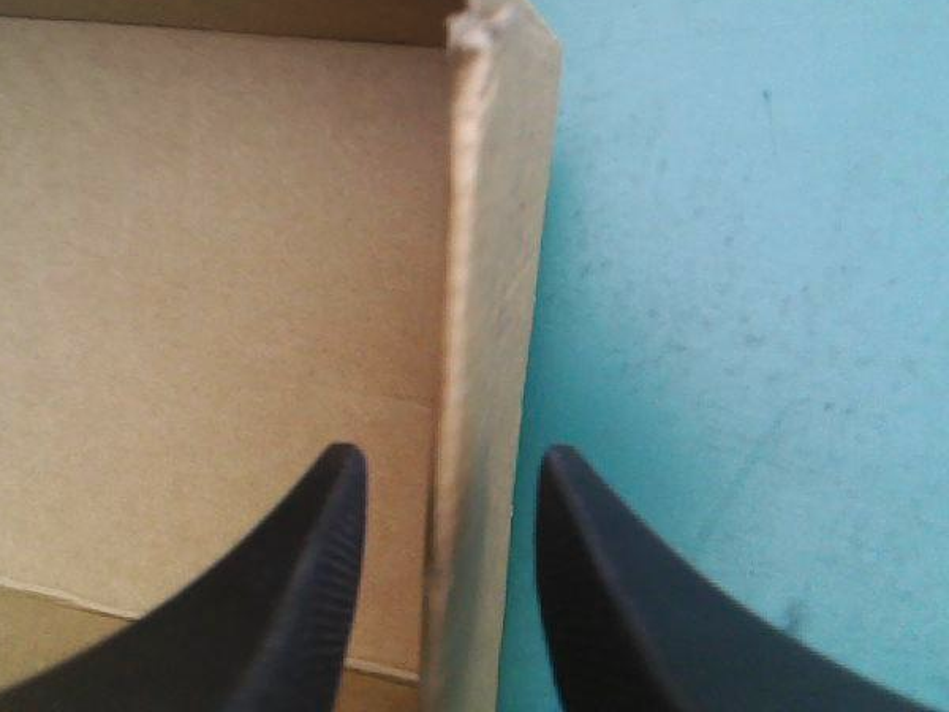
[INFO] the box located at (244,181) left/right of gripper: left
[INFO] wrist cam up-down from the gripper's centerline to the box: up by 2 cm
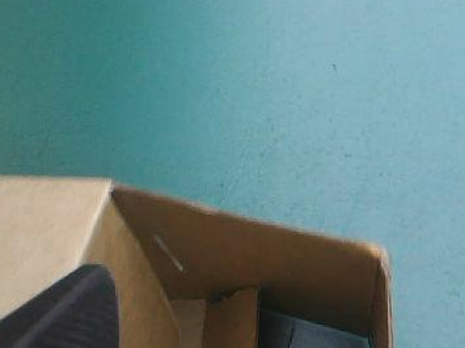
[INFO] the box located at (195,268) left/right of gripper: left
